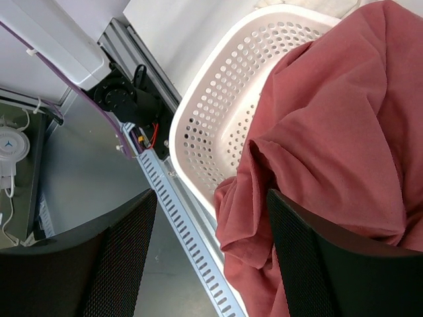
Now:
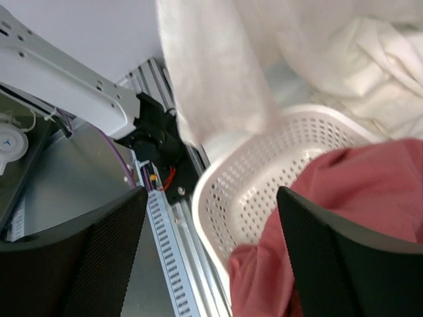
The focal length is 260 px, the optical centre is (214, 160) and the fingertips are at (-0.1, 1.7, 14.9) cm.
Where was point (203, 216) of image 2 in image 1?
[184, 160]
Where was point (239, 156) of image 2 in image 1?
[206, 90]
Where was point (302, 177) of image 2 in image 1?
[265, 90]
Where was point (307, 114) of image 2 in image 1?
[262, 21]
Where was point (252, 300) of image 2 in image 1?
[230, 222]
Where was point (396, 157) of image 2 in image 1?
[351, 29]
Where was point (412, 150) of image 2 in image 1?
[370, 15]
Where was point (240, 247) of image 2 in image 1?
[224, 182]
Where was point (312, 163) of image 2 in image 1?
[272, 71]
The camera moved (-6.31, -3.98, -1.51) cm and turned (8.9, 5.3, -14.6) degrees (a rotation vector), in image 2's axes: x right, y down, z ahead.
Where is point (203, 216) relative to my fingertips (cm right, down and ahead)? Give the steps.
In image 1: (184, 160)
Lens distortion: small
Without the rotation = (184, 160) rotated by (-8.9, -5.3, 14.6) degrees = (155, 190)
Disparity in x = 155 - 203 = -48 px
Pixels from centre = 155 - 214 = -59 px
Depth = (focal length * move right - pixels from centre * move ahead) / disparity = (260 * (-6.31) - (-59) * (-1.51)) / (-48) = (-1640.6 - 89.09) / (-48) = -1729.69 / (-48) = 36.0 cm
Right of the camera = (x - centre x) * depth / focal length = (203 - 214) * 36.0 / 260 = -1.5 cm
Down from the camera = (y - centre y) * depth / focal length = (216 - 160) * 36.0 / 260 = 7.8 cm
Offset = (right, down, depth) - fingertips = (-1.5, 7.8, 36.0) - (-0.1, 1.7, 14.9) = (-1.4, 6.1, 21.1) cm
If I closed now, would that point be between the fingertips? no
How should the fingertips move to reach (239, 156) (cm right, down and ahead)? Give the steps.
In image 1: (206, 90)
Lens distortion: small
Without the rotation = (206, 90) rotated by (-8.9, -5.3, 14.6) degrees = (195, 129)
Disparity in x = 195 - 239 = -44 px
Pixels from centre = 195 - 214 = -19 px
Depth = (focal length * move right - pixels from centre * move ahead) / disparity = (260 * (-6.31) - (-19) * (-1.51)) / (-44) = (-1640.6 - 28.69) / (-44) = -1669.29 / (-44) = 37.9 cm
Right of the camera = (x - centre x) * depth / focal length = (239 - 214) * 37.9 / 260 = 3.6 cm
Down from the camera = (y - centre y) * depth / focal length = (156 - 160) * 37.9 / 260 = -0.6 cm
Offset = (right, down, depth) - fingertips = (3.6, -0.6, 37.9) - (-0.1, 1.7, 14.9) = (3.7, -2.3, 23.0) cm
If I closed now, would that point be between the fingertips? no
